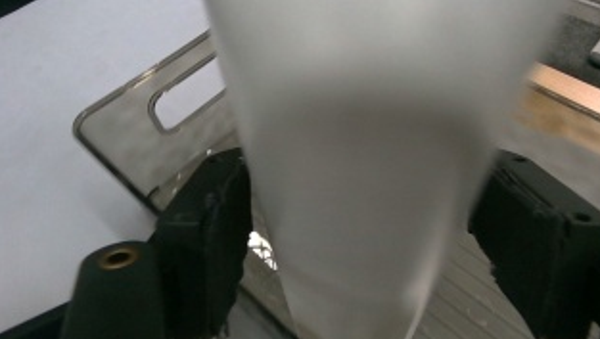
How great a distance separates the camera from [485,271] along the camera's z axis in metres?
0.212

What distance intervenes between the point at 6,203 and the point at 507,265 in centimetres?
28.6

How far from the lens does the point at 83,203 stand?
259 millimetres

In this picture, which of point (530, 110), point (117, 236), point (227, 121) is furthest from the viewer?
point (227, 121)

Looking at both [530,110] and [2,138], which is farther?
[2,138]

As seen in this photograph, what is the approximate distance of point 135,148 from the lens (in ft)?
0.655

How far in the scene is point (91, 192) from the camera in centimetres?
26.4

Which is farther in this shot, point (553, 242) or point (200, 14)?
point (200, 14)

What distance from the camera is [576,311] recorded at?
0.071 meters

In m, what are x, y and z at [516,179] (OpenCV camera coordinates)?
(0.045, 0.002, 0.083)

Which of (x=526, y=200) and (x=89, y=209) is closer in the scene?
(x=526, y=200)

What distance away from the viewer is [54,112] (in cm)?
30.5

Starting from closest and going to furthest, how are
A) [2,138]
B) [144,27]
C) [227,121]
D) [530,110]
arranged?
[530,110]
[227,121]
[2,138]
[144,27]

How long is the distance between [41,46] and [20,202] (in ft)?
0.498

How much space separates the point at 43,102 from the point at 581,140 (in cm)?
34.2

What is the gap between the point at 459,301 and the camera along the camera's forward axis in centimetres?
20.5

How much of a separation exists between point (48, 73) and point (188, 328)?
32.5 centimetres

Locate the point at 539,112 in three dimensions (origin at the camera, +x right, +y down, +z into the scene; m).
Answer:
(0.113, -0.027, 0.188)

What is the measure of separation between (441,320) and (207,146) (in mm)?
163

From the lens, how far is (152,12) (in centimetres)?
36.2

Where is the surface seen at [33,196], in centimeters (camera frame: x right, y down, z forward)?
(-16.3, 1.6, 26.6)

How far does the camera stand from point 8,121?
303mm

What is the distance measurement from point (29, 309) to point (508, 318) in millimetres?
243
